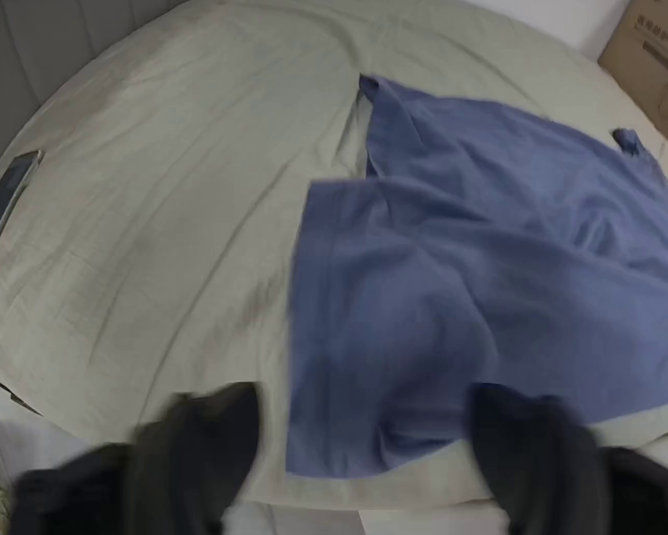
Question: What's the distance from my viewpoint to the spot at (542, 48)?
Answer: It's roughly 48.5 cm from the lens.

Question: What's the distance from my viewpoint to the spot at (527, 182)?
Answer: It's roughly 22.4 cm from the lens.

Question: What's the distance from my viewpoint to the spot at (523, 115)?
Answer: It's roughly 26.6 cm from the lens.

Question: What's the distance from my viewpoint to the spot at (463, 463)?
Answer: It's roughly 12.6 cm from the lens.

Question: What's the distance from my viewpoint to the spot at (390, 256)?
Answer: It's roughly 17.2 cm from the lens.

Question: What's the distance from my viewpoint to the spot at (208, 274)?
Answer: It's roughly 16.7 cm from the lens.

